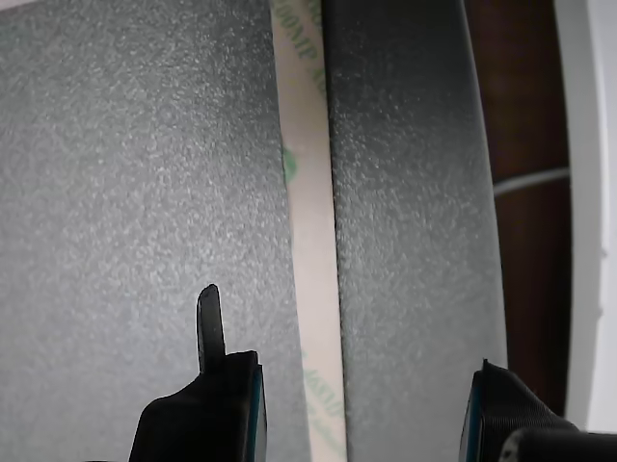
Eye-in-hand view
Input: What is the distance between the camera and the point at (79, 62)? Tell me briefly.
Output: The point at (79, 62) sits 0.139 metres from the camera.
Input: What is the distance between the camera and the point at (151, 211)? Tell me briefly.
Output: The point at (151, 211) sits 0.160 metres from the camera.
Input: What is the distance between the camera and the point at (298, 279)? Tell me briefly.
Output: The point at (298, 279) sits 0.170 metres from the camera.
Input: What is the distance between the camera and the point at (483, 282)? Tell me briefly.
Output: The point at (483, 282) sits 0.179 metres from the camera.
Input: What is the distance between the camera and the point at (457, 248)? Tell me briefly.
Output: The point at (457, 248) sits 0.173 metres from the camera.
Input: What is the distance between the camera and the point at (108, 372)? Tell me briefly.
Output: The point at (108, 372) sits 0.184 metres from the camera.
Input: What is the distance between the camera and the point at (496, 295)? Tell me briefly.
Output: The point at (496, 295) has a depth from the camera of 0.181 metres.
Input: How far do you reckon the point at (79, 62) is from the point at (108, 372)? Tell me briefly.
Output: The distance of the point at (79, 62) from the point at (108, 372) is about 0.092 metres.
